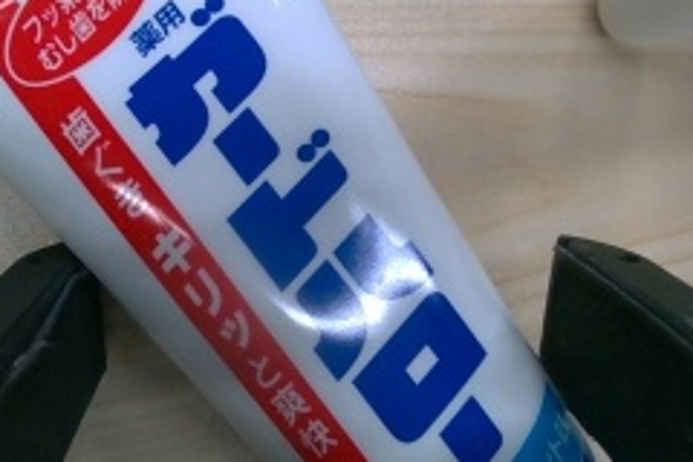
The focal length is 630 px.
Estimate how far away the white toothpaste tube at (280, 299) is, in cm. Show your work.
True span: about 4.1 cm
Edge pixels: (195, 381), (418, 168)
Span in pixels = sqrt((418 - 195)^2 + (381 - 168)^2) = 308 px
Distance = focal length * true span / span in pixels = 630 * 4.1 / 308 = 8.4 cm
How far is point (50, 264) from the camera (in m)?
0.080
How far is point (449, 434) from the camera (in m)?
0.082
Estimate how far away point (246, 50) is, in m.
0.082
